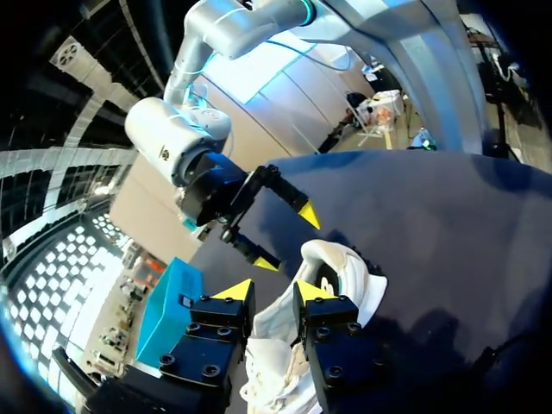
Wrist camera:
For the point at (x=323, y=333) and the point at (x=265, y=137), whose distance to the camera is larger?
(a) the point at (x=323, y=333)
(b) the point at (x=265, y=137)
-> b
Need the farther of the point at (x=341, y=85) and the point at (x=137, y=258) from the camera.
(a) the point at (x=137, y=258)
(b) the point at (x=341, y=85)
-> a
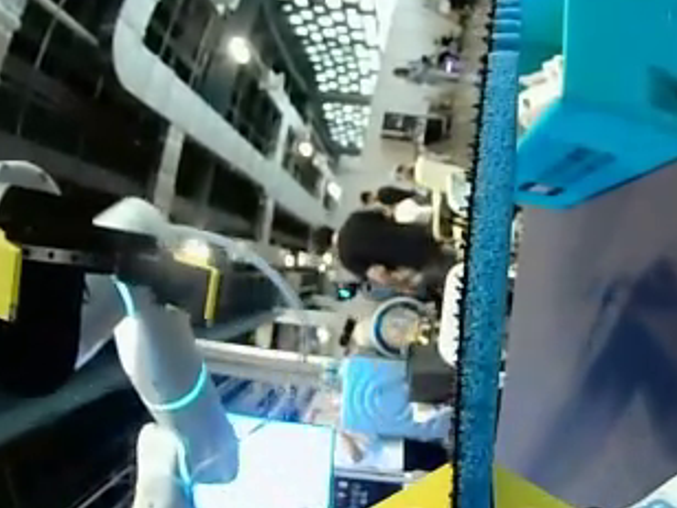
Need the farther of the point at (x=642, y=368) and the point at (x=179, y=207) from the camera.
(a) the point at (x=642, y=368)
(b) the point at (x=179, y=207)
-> b
